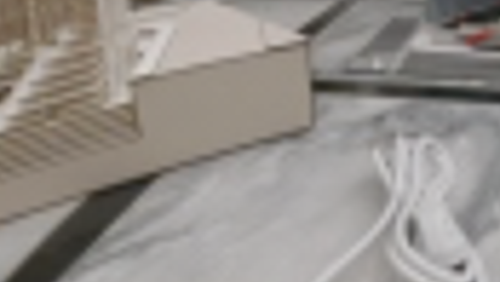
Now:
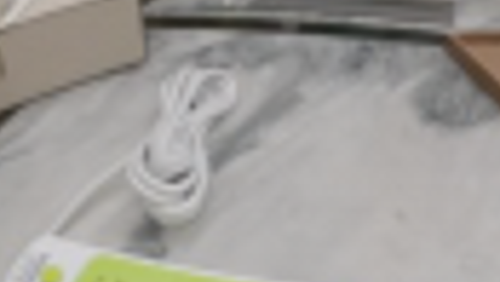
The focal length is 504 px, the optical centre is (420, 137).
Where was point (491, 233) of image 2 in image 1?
out of view
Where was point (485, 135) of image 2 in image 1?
out of view
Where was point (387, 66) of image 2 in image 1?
out of view
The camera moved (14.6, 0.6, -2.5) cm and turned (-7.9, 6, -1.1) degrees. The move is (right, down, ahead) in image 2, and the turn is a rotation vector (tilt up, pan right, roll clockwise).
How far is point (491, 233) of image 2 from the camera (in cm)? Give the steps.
Match in image 1: out of view, so can't triangulate
Depth by eye ≈ 32.7 cm
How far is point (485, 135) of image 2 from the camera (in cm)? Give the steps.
Match in image 1: out of view, so can't triangulate
Depth by eye ≈ 43.0 cm
